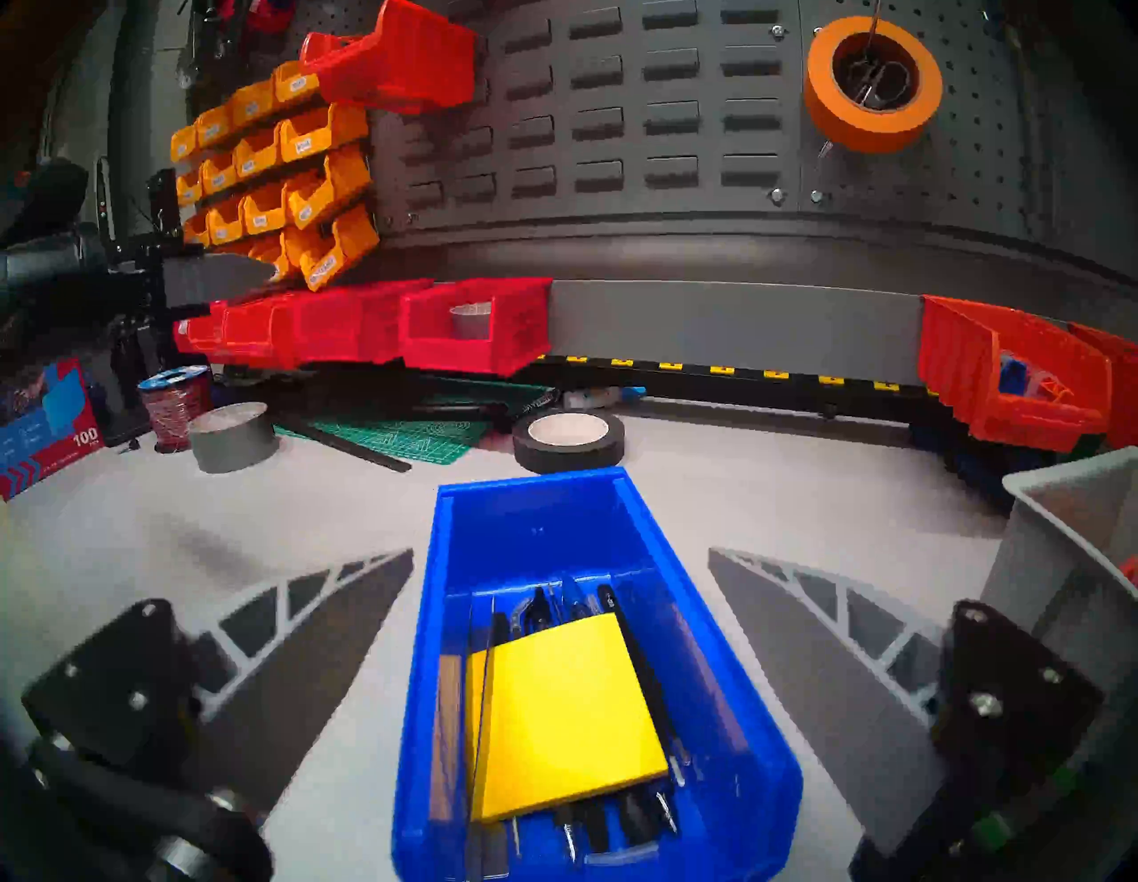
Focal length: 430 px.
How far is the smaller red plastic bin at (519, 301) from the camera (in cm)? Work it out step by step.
Actual size ≈ 15.1 cm
Opposite edges: (399, 327), (547, 327)
Apparent size = 547 - 399 = 148 px
Distance from the camera = focal length × actual size / apparent size = 430 × 15.1 / 148 = 43.9 cm
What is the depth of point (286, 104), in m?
0.444
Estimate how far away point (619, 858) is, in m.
0.127
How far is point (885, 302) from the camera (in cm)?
34.5
